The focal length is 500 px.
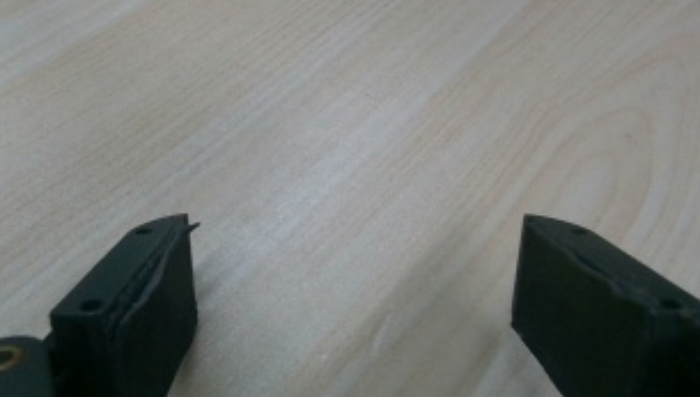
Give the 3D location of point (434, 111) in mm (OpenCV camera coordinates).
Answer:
(24, -25, 147)

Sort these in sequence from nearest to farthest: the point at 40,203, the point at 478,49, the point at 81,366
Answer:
the point at 81,366 < the point at 40,203 < the point at 478,49

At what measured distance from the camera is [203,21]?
0.15m

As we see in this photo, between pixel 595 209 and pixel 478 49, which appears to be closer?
pixel 595 209

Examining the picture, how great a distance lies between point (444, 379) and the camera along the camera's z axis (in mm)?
110

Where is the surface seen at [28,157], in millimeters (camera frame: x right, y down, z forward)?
(-80, -10, 119)

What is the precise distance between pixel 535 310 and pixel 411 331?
0.03 meters

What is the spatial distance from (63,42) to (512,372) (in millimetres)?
147

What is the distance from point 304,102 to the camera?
141 millimetres

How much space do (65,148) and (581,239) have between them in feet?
0.39

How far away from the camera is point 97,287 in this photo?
67 mm

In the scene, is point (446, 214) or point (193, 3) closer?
point (446, 214)

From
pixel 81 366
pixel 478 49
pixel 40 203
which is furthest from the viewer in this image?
pixel 478 49

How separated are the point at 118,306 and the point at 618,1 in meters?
0.20

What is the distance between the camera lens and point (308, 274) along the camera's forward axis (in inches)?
4.60

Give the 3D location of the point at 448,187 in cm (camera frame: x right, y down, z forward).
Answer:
(2.6, -0.3, 13.5)

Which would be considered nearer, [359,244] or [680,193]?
[359,244]

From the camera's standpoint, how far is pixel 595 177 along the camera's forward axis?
14.5 cm

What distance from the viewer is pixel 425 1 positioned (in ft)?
0.56

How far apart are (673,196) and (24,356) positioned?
0.16 meters

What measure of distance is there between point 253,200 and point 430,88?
65 millimetres

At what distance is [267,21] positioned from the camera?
0.15 metres

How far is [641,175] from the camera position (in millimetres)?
148
